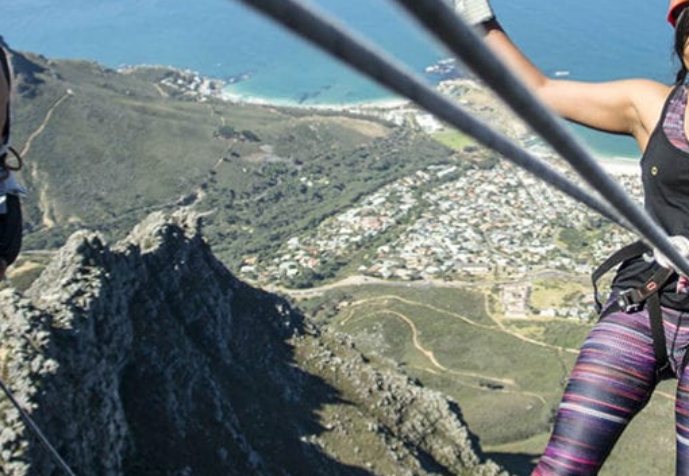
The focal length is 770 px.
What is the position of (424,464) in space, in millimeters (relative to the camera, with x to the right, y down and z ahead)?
(4029, 11246, 37388)

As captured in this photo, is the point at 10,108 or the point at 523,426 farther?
the point at 523,426

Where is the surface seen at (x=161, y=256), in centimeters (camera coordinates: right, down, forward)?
(-753, 84, 3417)

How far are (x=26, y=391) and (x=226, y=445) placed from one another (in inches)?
401

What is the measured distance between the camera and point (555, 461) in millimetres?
4721

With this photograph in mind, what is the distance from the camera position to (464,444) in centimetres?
3927

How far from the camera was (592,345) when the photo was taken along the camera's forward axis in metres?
4.92

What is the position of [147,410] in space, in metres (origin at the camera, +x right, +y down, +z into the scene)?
(-6.38, 5.78, 26.71)

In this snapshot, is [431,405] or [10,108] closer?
[10,108]

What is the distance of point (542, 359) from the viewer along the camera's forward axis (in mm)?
67629

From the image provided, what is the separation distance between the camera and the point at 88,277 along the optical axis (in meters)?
25.8

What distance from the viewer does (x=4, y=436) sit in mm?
15130

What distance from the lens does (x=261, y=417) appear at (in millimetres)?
33256

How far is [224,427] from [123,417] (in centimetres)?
545

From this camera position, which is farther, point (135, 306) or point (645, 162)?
point (135, 306)

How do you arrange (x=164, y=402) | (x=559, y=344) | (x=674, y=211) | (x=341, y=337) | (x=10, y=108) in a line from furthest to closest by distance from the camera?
(x=559, y=344) > (x=341, y=337) > (x=164, y=402) > (x=10, y=108) > (x=674, y=211)

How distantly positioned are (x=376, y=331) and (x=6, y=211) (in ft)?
230

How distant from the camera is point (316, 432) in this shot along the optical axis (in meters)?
35.6

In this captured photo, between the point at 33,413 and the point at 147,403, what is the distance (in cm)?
865

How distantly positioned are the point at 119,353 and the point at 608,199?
24.7 meters

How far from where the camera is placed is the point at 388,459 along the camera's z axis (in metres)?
35.0

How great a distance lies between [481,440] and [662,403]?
1419 centimetres

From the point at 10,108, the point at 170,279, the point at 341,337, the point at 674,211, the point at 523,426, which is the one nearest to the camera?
the point at 674,211
